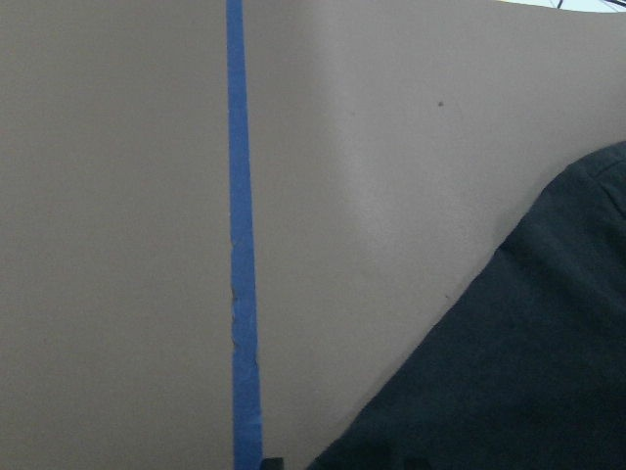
Depth reading at the spot at pixel [559, 388]? (in millimeters) Tell me briefly.
Depth: 187 mm.

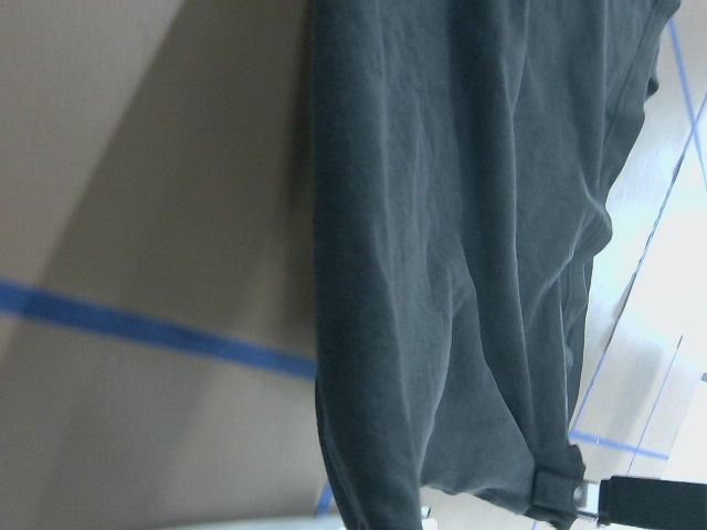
Depth reading at the spot at pixel [471, 236]? (in millimeters) Tell me briefly.
Depth: 276 mm.

